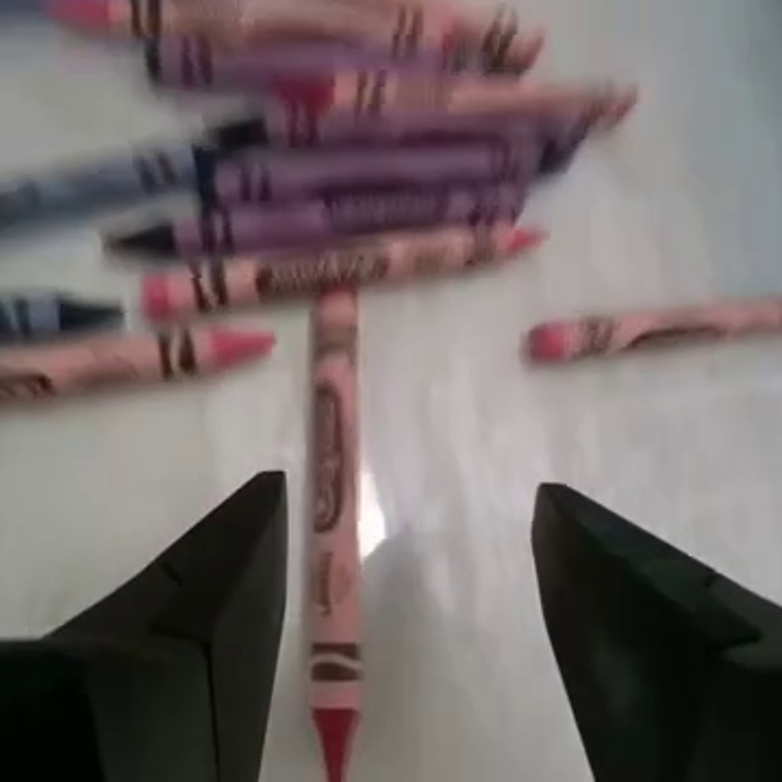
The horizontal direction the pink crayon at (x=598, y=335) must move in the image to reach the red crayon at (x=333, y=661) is left.
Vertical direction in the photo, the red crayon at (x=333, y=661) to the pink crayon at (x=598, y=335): up.
